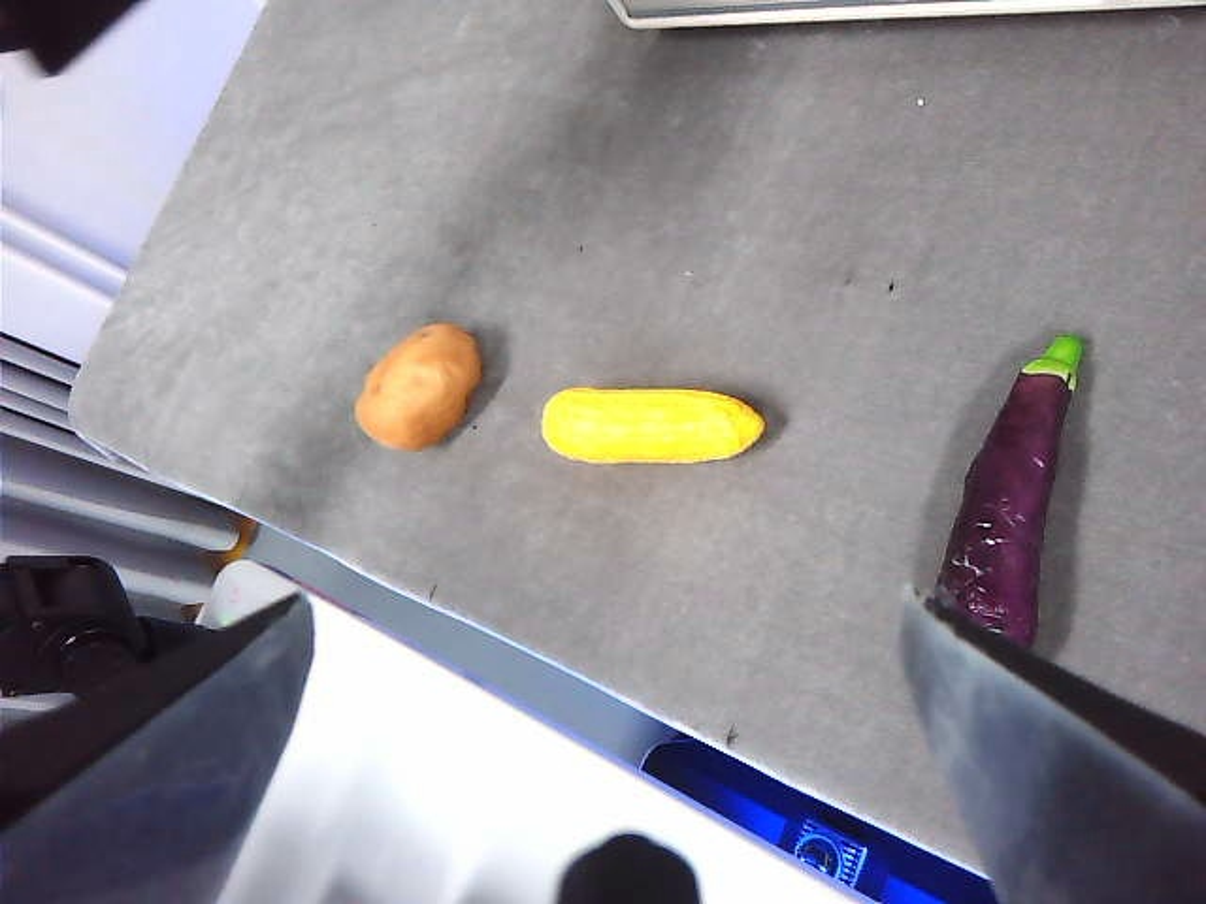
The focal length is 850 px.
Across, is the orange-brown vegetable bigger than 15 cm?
No

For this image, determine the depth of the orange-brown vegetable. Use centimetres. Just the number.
54.0

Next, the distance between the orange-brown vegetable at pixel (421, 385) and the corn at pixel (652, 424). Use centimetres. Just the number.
16.8

